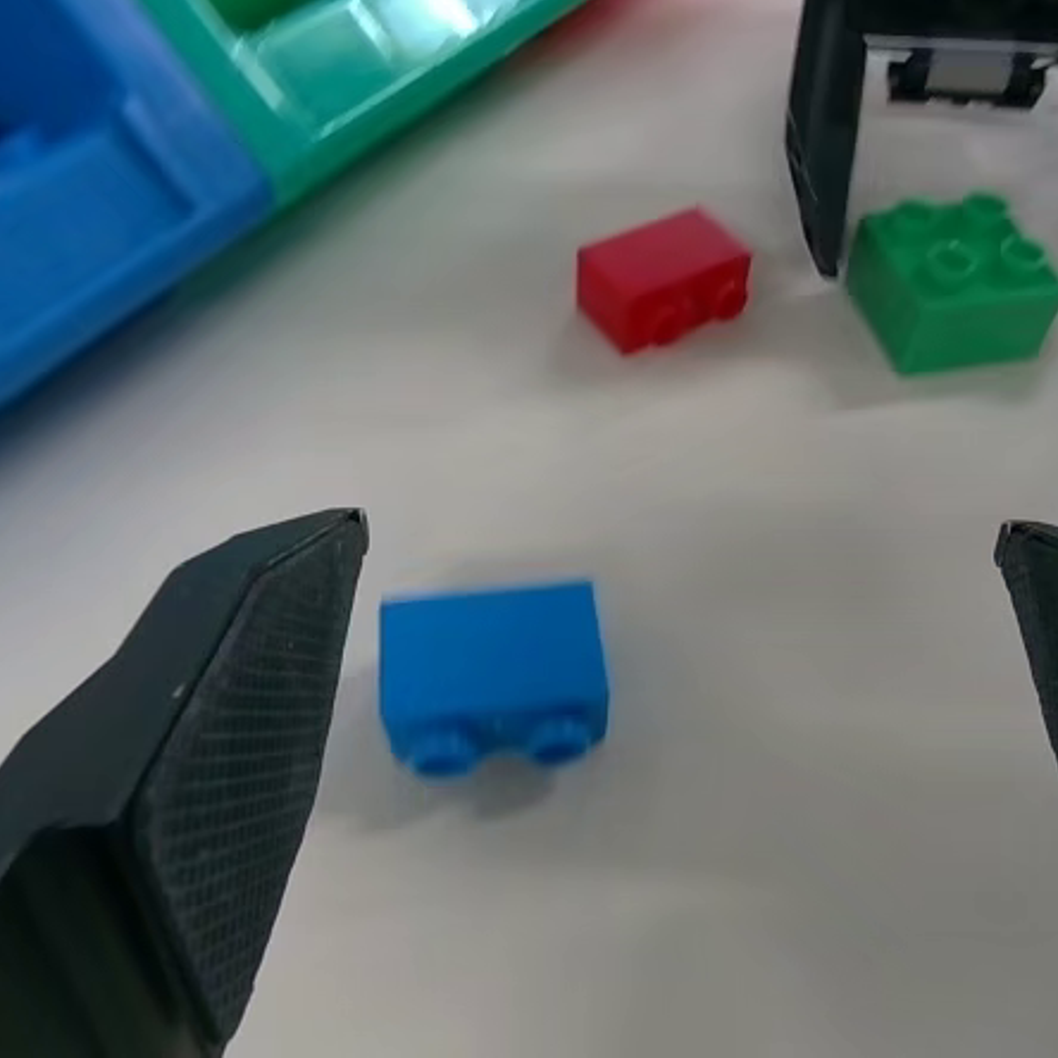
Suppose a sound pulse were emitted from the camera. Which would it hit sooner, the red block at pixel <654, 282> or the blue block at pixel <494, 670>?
the blue block

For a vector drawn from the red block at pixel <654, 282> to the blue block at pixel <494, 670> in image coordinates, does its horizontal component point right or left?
left

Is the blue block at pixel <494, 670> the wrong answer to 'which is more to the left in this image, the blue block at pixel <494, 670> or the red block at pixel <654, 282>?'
no

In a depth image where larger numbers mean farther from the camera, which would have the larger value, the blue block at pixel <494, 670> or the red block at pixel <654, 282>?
the red block

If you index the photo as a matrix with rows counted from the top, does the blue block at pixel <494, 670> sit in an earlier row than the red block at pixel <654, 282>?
no

